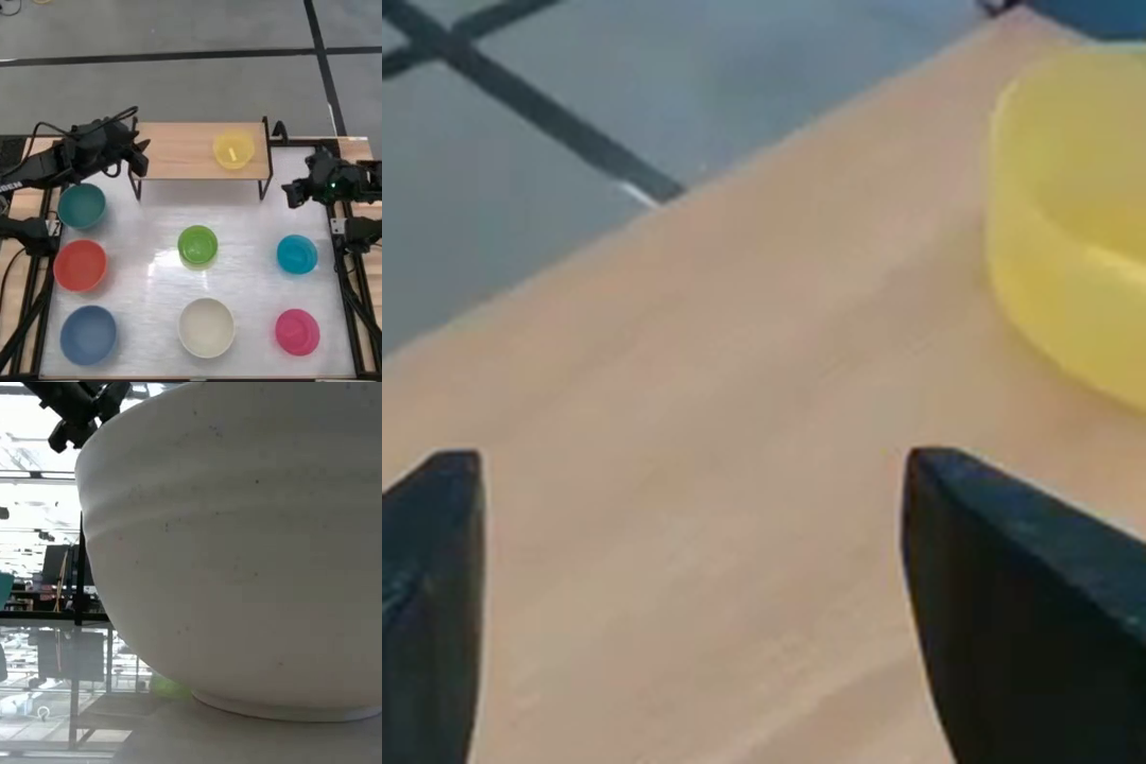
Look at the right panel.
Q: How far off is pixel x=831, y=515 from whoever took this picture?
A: Close to 12.0 inches.
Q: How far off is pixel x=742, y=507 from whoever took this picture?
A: Close to 11.9 inches.
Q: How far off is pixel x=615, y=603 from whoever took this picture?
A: Close to 10.9 inches.
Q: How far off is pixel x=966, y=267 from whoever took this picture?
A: Close to 14.7 inches.
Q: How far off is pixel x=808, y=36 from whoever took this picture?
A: Close to 90.2 inches.
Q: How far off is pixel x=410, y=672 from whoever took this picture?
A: Close to 3.0 inches.
